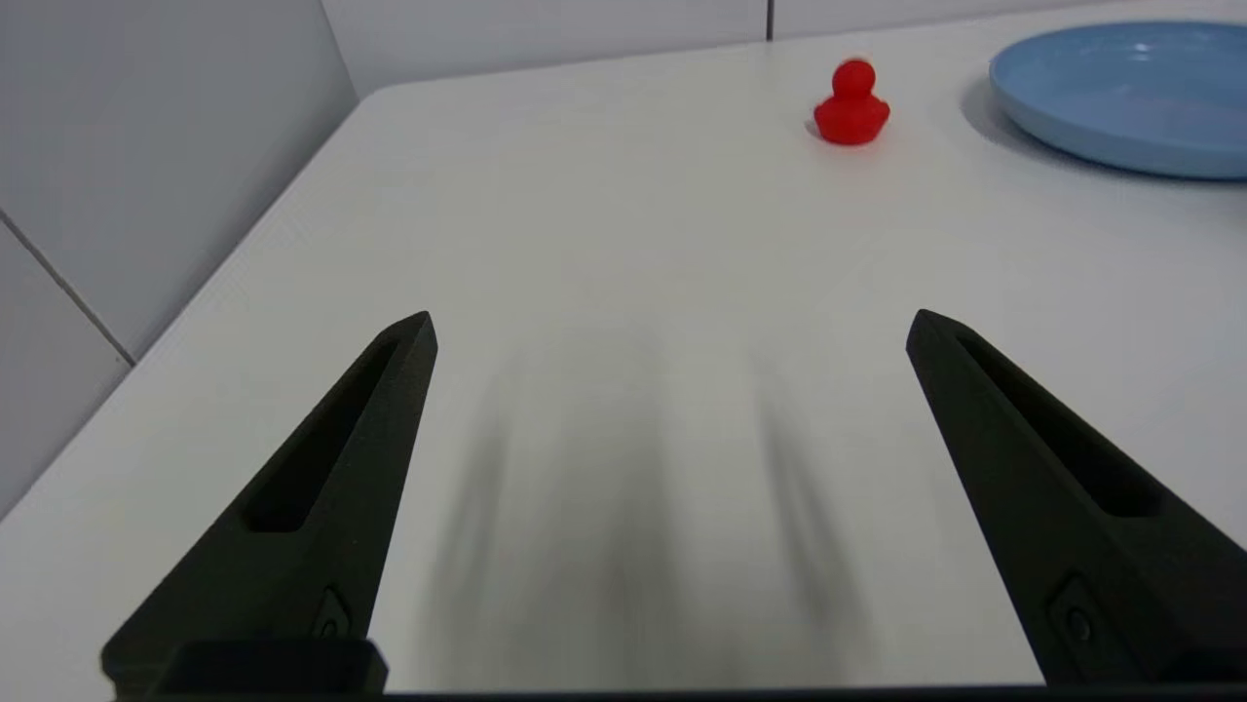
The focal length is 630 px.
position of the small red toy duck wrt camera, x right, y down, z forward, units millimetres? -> 133, -149, 381
